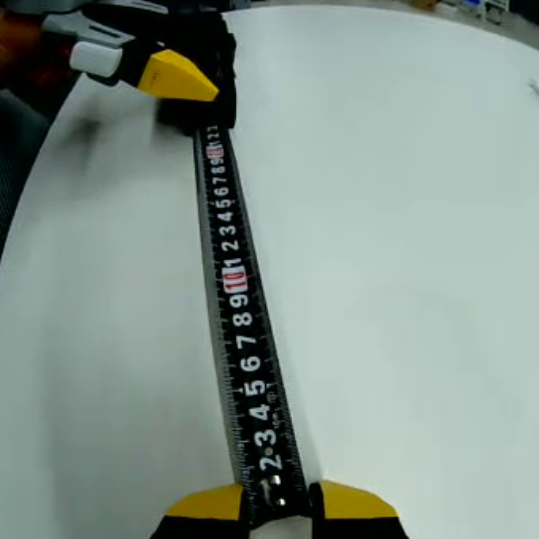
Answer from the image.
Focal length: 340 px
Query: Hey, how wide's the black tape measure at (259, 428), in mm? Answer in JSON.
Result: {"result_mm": 23}
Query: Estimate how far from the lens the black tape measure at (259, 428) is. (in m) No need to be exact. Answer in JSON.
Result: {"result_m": 0.11}
